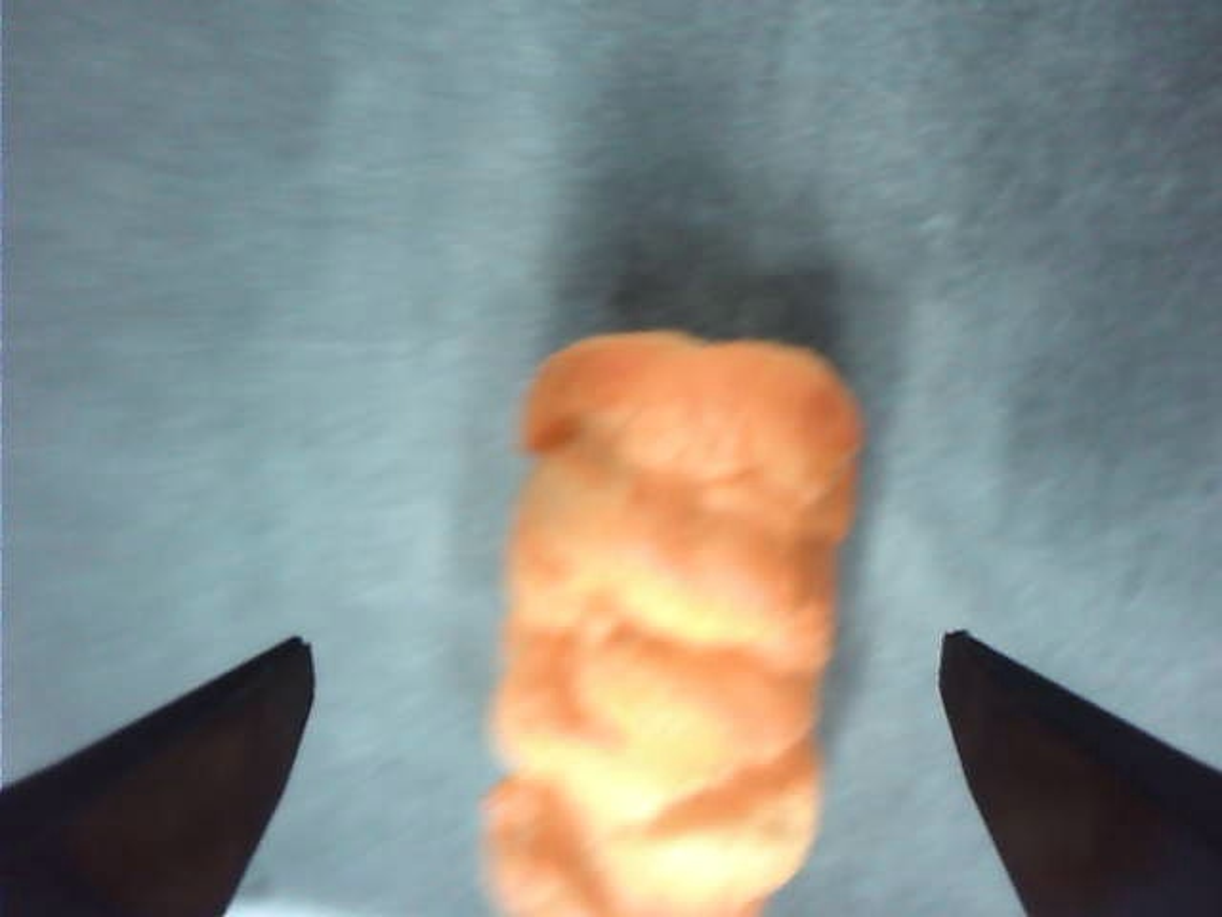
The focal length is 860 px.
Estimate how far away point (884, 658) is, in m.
0.170
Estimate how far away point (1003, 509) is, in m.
0.159
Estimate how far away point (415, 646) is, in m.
0.195
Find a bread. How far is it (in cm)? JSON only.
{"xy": [684, 514], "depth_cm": 13.4}
